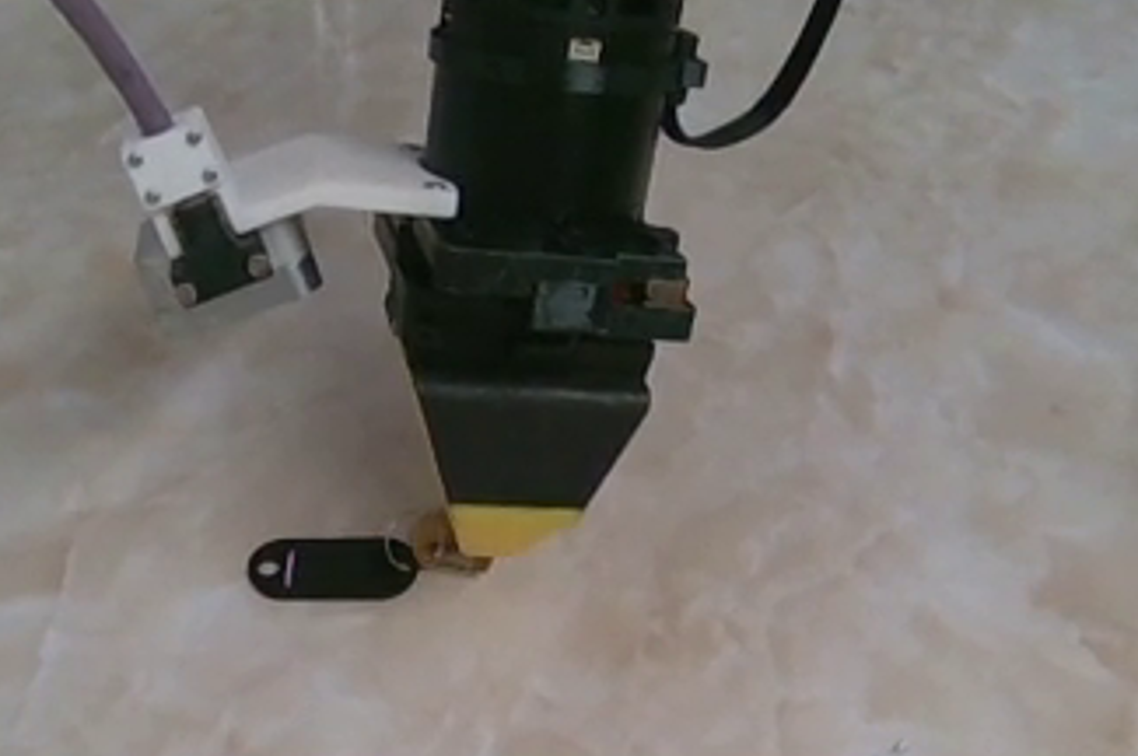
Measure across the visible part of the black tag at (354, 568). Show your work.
Physical size: about 5.0 cm
Edges: (246, 568), (418, 568)
Size in pixels = 418 - 246 = 172 px
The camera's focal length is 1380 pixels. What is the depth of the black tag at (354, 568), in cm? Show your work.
Distance = focal length * physical size / size in pixels = 1380 * 5.0 / 172 = 40.1 cm
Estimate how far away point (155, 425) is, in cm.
43.6
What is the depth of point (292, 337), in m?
0.46
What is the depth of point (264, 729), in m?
0.36
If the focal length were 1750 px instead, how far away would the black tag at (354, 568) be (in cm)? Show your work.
Distance = focal length * physical size / size in pixels = 1750 * 5.0 / 172 = 50.9 cm
